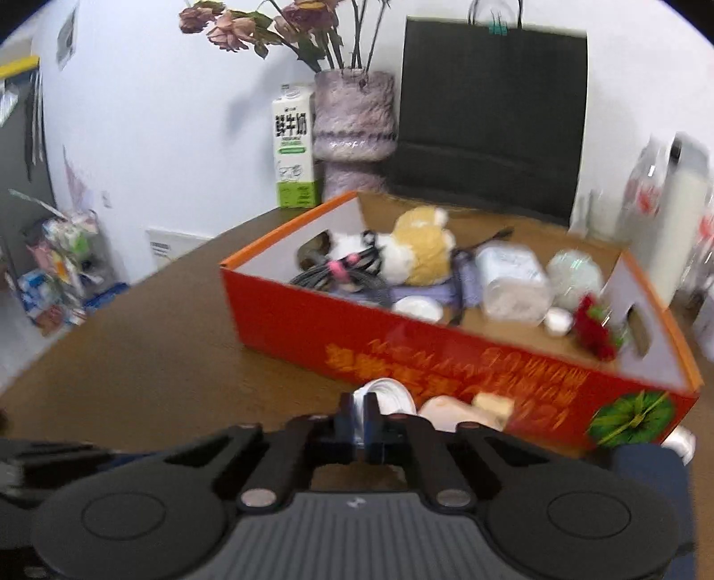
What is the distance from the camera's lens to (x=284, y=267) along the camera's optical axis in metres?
0.268

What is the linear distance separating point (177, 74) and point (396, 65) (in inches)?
24.73

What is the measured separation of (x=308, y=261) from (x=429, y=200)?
230mm

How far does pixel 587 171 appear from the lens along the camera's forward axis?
0.384 meters

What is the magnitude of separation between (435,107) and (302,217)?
25.0 cm

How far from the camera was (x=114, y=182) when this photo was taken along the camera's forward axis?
3.213 feet

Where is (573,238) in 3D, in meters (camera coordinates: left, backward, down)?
(-0.227, -0.290, -0.088)

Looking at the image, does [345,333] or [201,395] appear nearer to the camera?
[345,333]

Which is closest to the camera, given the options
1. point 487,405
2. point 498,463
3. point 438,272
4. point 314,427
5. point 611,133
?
point 498,463

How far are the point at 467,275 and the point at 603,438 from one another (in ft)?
0.612

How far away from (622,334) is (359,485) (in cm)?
26.4

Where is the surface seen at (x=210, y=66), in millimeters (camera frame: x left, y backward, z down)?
(355, -563, -613)

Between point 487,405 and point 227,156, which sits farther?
point 227,156

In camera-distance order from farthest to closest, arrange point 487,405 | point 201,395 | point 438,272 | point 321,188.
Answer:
point 321,188 > point 438,272 > point 201,395 > point 487,405

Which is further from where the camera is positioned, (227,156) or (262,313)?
(227,156)

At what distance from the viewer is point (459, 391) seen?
180 mm

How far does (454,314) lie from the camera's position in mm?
272

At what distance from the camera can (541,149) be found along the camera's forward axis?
12.79 inches

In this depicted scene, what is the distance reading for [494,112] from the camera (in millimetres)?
331

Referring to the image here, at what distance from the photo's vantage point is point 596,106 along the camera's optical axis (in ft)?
1.047

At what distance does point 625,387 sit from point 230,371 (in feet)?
0.840

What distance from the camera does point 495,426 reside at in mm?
155

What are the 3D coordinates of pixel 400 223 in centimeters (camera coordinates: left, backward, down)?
(-4.2, -32.1, -9.8)
